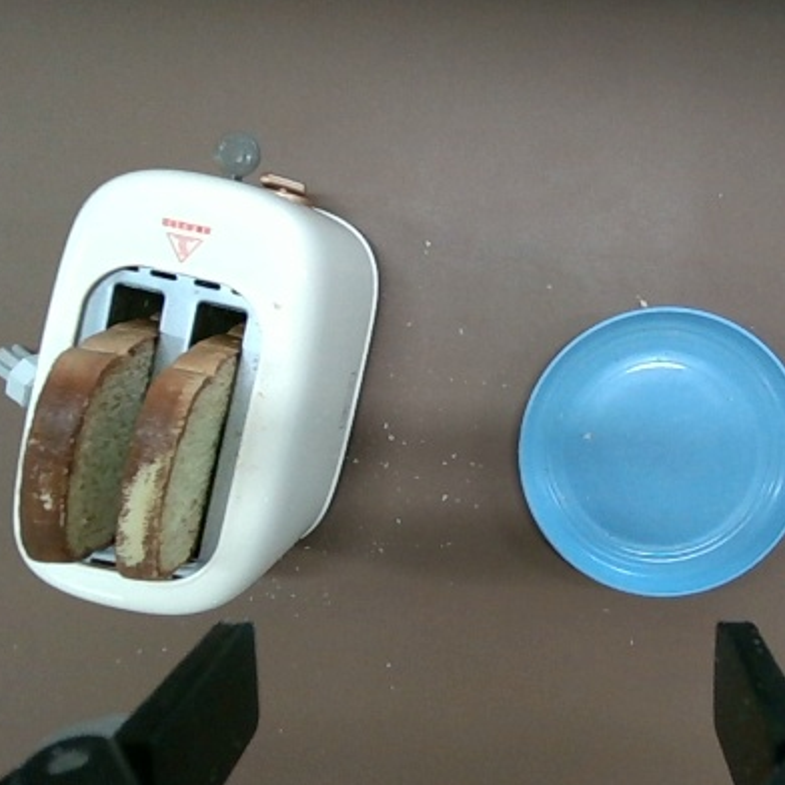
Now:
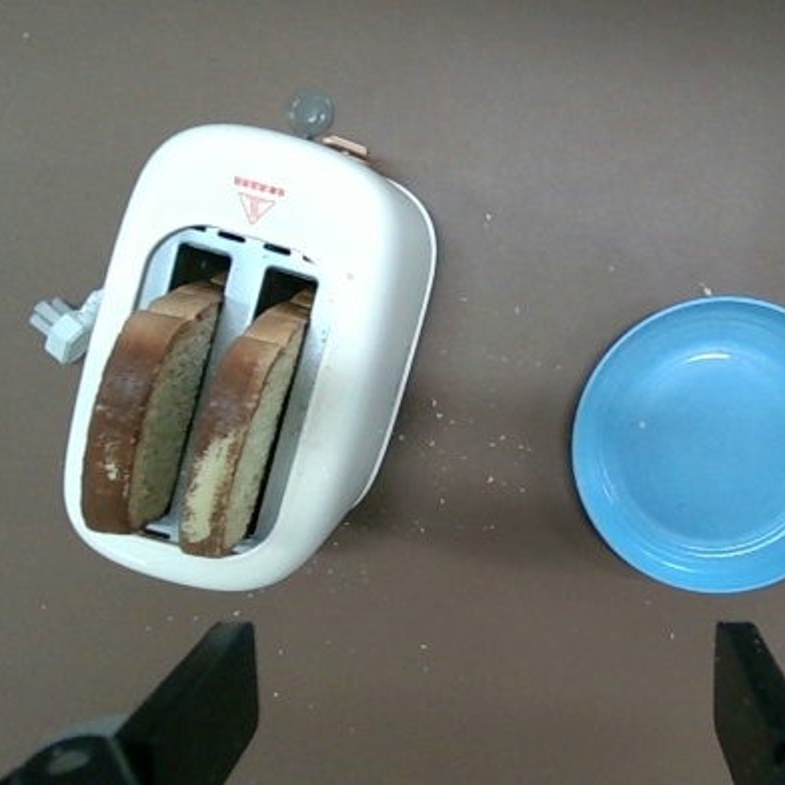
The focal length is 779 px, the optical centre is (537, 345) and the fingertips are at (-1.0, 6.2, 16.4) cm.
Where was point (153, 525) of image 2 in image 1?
[97, 554]
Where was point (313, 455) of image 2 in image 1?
[250, 478]
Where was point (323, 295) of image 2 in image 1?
[253, 325]
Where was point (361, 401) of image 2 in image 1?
[295, 424]
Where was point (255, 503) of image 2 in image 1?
[197, 528]
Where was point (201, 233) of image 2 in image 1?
[134, 273]
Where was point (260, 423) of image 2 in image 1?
[192, 449]
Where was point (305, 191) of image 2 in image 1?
[230, 228]
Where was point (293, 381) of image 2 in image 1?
[229, 409]
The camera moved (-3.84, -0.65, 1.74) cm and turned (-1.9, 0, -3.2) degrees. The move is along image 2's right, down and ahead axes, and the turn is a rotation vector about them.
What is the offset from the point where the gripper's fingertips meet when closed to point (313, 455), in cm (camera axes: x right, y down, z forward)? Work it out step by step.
In image 1: (250, 478)
Lens distortion: small
Corrected for the turn = (250, 478) rotated by (1.9, 0, 3.2) degrees = (245, 435)
Shift in x = 245 - 313 = -68 px
Pixels from centre = 245 - 537 = -292 px
Depth = (focal length * move right - pixels from centre * move ahead) / shift = (779 * (-3.84) - (-292) * 1.74) / (-68) = (-2991.36 - (-508.08)) / (-68) = -2483.28 / (-68) = 36.5 cm
Right of the camera = (x - centre x) * depth / focal length = (313 - 537) * 36.5 / 779 = -10.5 cm
Down from the camera = (y - centre y) * depth / focal length = (455 - 345) * 36.5 / 779 = 5.2 cm
From the fingertips = (right, down, depth) - fingertips = (-10.5, 5.2, 36.5) - (-1.0, 6.2, 16.4) = (-9.5, -1.0, 20.1) cm
Between the fingers? no
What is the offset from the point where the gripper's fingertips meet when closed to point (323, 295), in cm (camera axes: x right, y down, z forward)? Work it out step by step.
In image 1: (253, 325)
Lens distortion: small
Corrected for the turn = (253, 325) rotated by (1.9, 0, 3.2) degrees = (255, 283)
Shift in x = 255 - 323 = -68 px
Pixels from centre = 255 - 537 = -282 px
Depth = (focal length * move right - pixels from centre * move ahead) / shift = (779 * (-3.84) - (-282) * 1.74) / (-68) = (-2991.36 - (-490.68)) / (-68) = -2500.68 / (-68) = 36.8 cm
Right of the camera = (x - centre x) * depth / focal length = (323 - 537) * 36.8 / 779 = -10.1 cm
Down from the camera = (y - centre y) * depth / focal length = (295 - 345) * 36.8 / 779 = -2.4 cm
From the fingertips = (right, down, depth) - fingertips = (-10.1, -2.4, 36.8) - (-1.0, 6.2, 16.4) = (-9.1, -8.6, 20.4) cm
Between the fingers? no
